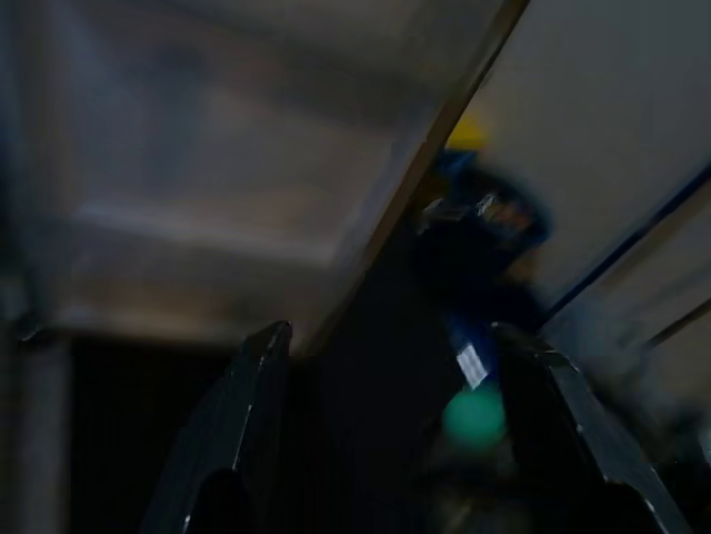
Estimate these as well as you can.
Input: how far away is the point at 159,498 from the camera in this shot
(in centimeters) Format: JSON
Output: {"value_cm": 6.1}
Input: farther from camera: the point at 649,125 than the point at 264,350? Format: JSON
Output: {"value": true}
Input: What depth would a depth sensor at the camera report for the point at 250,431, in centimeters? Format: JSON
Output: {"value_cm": 7.6}
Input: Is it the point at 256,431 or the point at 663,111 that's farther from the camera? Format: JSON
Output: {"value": "point at 663,111"}
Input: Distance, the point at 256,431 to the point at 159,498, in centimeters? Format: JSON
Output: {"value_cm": 2.0}
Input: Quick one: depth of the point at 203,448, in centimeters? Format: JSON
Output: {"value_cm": 6.8}
